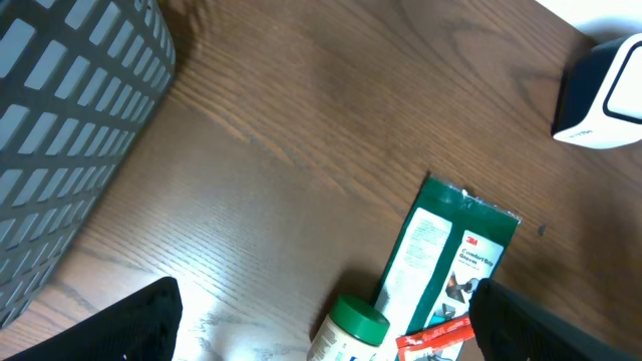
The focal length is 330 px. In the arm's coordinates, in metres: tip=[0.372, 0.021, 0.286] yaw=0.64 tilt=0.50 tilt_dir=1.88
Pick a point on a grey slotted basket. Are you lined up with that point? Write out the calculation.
Grey slotted basket: pixel (87, 54)
Spot straight below the gripper: (278, 212)
Error right in the image ≈ -0.119 m
Error up in the image ≈ 0.107 m
Image right, in the arm's axes = (cos(yaw), sin(yaw)) = (cos(0.64), sin(0.64)) = (0.802, 0.597)
Image up, in the arm's axes = (-sin(yaw), cos(yaw)) = (-0.597, 0.802)
Move = error right · image right + error up · image up = -0.119 · (0.802, 0.597) + 0.107 · (-0.597, 0.802) = (-0.159, 0.015) m
New position = tip + move = (0.372, 0.021) + (-0.159, 0.015) = (0.213, 0.036) m
Length of the move = √((-0.159)² + 0.015²) = 0.160 m
Lined up (within 0.02 m)? 0.160 ≥ 0.02, so no
